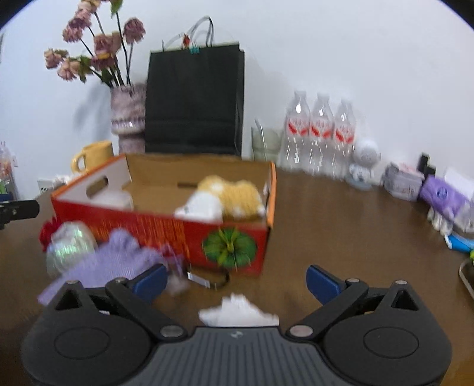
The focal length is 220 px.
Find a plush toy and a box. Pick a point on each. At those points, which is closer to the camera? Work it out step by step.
Plush toy: at (218, 199), depth ~ 31.3 cm
Box: at (160, 183), depth ~ 46.6 cm
Depths: 31.3 < 46.6
Closer to the camera: plush toy
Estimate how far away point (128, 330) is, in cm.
5.1
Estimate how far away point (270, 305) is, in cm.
21.8
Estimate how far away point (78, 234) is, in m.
0.209
